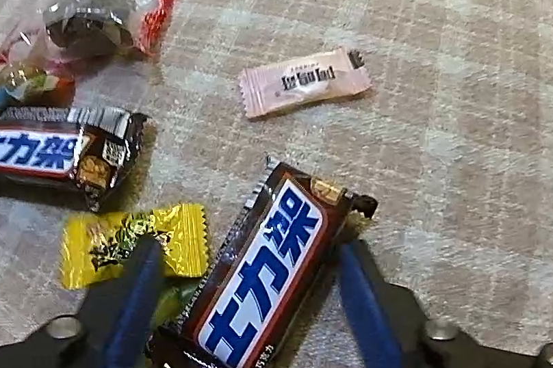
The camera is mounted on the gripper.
Q: How long is the pink sachet in actual size? Tell me briefly.
A: It comes to about 5.0 cm.
Q: What's the depth to the pink sachet? Tell me briefly.
A: 15.7 cm from the camera.
Q: Distance of the brown chocolate bar @ (263, 291) relative to the pink sachet @ (304, 81)? Tell me briefly.
A: Approximately 8.1 cm.
Q: Tell me the distance from the viewpoint to the brown chocolate bar. Tell me briefly.
A: That's 10.8 cm.
